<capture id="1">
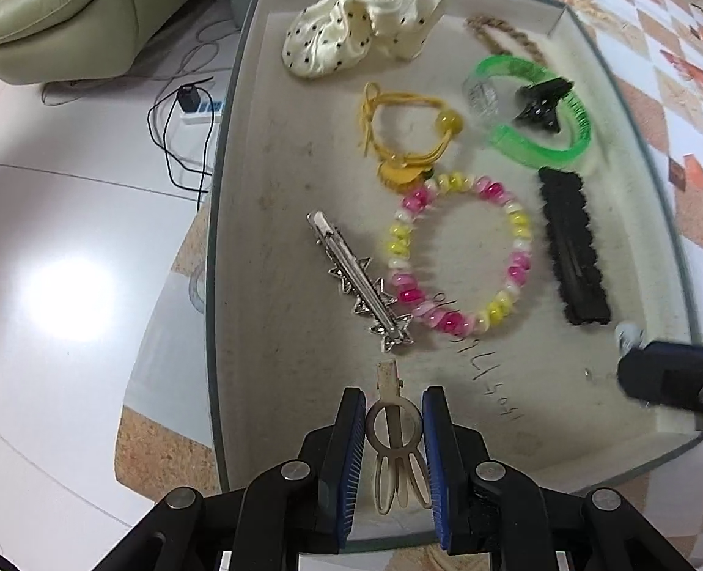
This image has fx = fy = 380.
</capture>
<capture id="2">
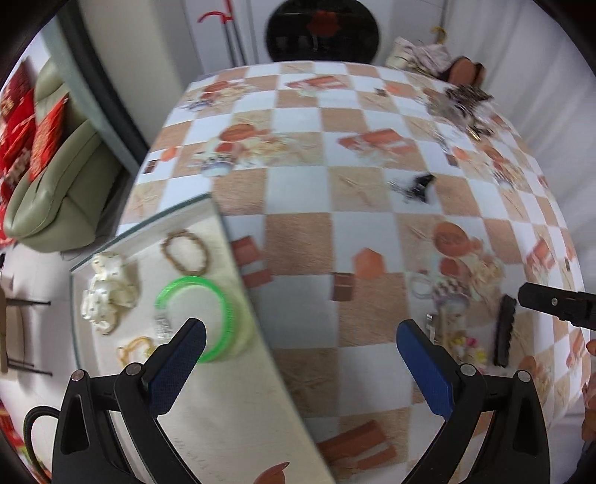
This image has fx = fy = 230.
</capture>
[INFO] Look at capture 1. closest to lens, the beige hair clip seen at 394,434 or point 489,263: The beige hair clip seen at 394,434
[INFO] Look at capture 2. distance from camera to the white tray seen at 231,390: 0.162 m
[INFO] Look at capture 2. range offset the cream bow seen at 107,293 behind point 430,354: 0.064 m
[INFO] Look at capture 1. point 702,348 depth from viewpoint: 0.087 m
